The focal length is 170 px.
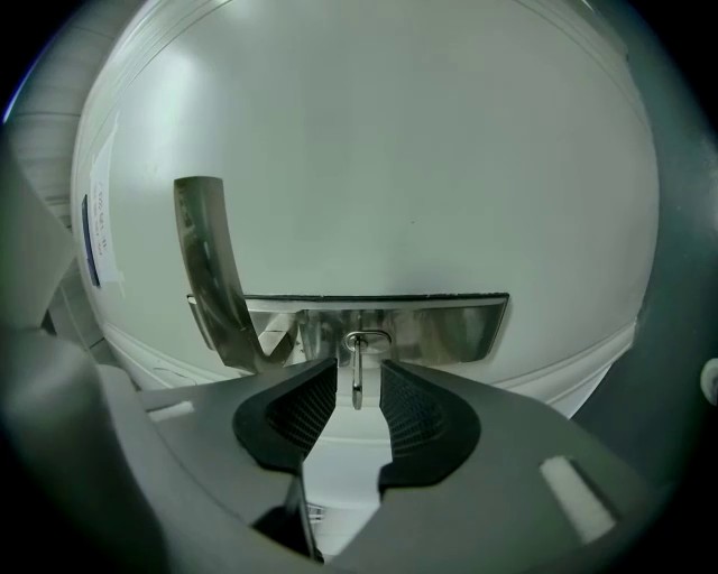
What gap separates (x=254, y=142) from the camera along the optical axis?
8.3cm

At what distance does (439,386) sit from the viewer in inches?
2.51

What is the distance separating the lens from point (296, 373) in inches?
3.02

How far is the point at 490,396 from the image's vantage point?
5.2cm

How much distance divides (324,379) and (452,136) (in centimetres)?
16.6

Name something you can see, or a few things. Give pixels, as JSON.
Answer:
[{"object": "slim metal key", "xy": [356, 362]}, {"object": "brushed-steel lock plate", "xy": [449, 331]}]

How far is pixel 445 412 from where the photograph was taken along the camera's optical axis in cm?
5.0

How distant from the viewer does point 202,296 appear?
65 mm

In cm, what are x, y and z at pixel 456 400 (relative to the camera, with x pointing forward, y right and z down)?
(5.4, 3.8, 4.6)

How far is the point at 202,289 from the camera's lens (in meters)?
0.064

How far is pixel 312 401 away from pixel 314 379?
0.013 m

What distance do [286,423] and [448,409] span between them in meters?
0.065

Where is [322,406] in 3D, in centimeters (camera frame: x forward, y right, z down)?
(8.5, -2.2, 7.1)

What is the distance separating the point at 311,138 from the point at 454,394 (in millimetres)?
155

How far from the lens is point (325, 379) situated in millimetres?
89
